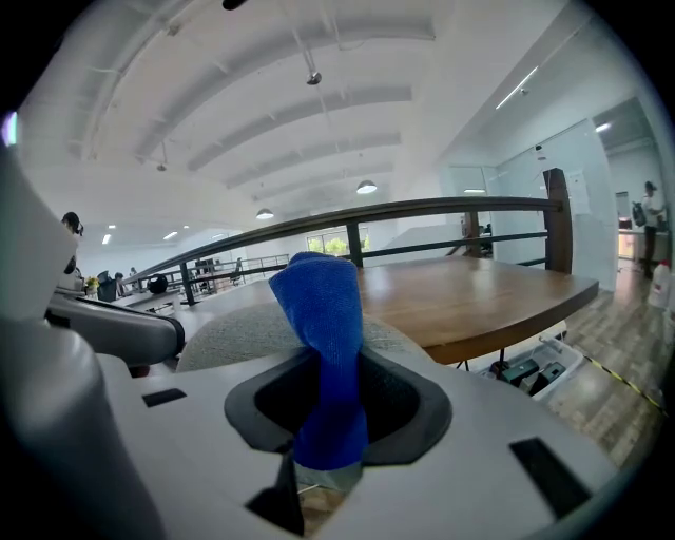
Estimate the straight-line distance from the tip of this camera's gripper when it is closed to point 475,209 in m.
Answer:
0.985

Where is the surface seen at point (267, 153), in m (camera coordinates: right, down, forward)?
(-1.843, -3.005, 3.433)

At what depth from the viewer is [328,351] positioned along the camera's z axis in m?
0.082

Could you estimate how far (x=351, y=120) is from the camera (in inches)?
110.48

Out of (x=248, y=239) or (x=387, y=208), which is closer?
(x=387, y=208)

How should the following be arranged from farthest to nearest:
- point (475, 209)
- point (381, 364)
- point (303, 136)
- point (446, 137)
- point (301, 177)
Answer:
point (301, 177) → point (303, 136) → point (446, 137) → point (475, 209) → point (381, 364)

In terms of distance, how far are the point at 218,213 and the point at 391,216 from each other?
567.3 centimetres

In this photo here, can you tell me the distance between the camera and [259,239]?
2.776ft

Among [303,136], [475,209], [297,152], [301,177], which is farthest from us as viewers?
[301,177]

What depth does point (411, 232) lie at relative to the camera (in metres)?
2.057

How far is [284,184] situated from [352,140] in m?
2.695

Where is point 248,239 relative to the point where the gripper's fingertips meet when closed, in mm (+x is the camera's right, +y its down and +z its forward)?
(-514, -221, 744)

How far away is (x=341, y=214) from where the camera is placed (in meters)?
0.747

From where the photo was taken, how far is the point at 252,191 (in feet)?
16.074

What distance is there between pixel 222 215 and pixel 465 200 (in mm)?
6037

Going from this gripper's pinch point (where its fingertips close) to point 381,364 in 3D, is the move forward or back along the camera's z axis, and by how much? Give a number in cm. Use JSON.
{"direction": "back", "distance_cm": 3.2}

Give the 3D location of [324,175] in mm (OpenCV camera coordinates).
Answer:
(-465, -3117, 4893)

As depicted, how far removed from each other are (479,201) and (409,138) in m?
3.621

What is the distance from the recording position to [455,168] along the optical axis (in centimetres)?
277.9

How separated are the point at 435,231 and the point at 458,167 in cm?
234.2

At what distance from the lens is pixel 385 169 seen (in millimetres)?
4828

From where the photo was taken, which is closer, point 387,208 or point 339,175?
point 387,208

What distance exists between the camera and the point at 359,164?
14.674 feet

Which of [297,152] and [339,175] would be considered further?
[339,175]

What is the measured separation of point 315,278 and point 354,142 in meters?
4.856

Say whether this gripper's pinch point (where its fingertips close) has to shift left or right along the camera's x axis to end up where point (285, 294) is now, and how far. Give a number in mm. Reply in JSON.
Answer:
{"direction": "left", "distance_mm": 26}

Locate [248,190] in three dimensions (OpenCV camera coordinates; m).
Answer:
(-3.094, -2.705, 4.768)
